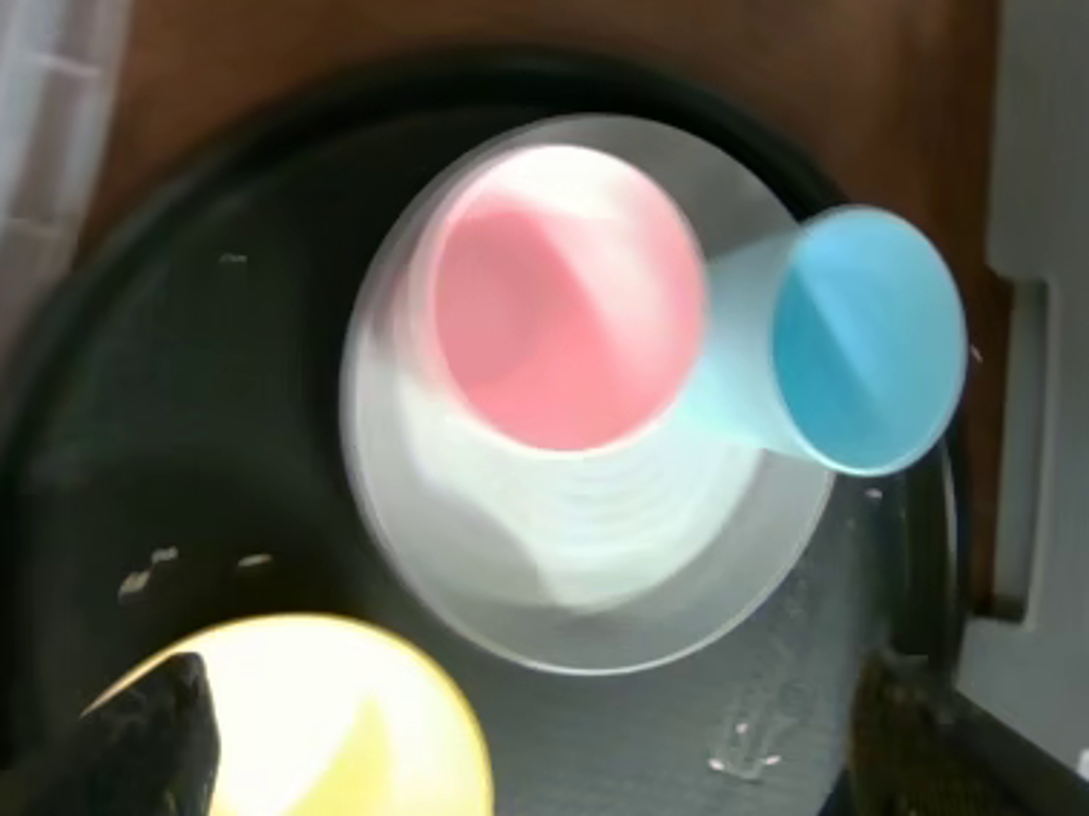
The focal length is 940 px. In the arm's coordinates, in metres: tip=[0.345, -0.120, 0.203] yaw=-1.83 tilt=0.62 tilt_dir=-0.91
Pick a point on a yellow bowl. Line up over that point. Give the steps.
Yellow bowl: at (354, 774)
Spot straight below the gripper: (260, 493)
Error right in the image: about 0.030 m
Error up in the image: about -0.090 m
Image right, in the arm's axes = (cos(yaw), sin(yaw)) = (cos(-1.83), sin(-1.83)) = (-0.256, -0.967)
Image up, in the arm's axes = (-sin(yaw), cos(yaw)) = (0.967, -0.256)
Move = error right * image right + error up * image up = 0.030 * (-0.256, -0.967) + (-0.090) * (0.967, -0.256) = (-0.095, -0.006) m
Goal = tip + move = (0.345, -0.120) + (-0.095, -0.006) = (0.250, -0.126) m
Distance to move = sqrt((-0.095)^2 + (-0.006)^2) = 0.095 m
Lined up before moving (within 0.02 m)? 0.095 >= 0.02, so no
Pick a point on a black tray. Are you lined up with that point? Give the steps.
Black tray: at (165, 438)
Spot straight below the gripper: (260, 493)
Error right in the image: about -0.028 m
Error up in the image: about 0.017 m
Image right, in the arm's axes = (cos(yaw), sin(yaw)) = (cos(-1.83), sin(-1.83)) = (-0.256, -0.967)
Image up, in the arm's axes = (-sin(yaw), cos(yaw)) = (0.967, -0.256)
Move = error right * image right + error up * image up = -0.028 * (-0.256, -0.967) + 0.017 * (0.967, -0.256) = (0.024, 0.023) m
Goal = tip + move = (0.345, -0.120) + (0.024, 0.023) = (0.369, -0.097) m
Distance to move = sqrt(0.024^2 + 0.023^2) = 0.033 m
Lined up (within 0.02 m)? 0.033 >= 0.02, so no
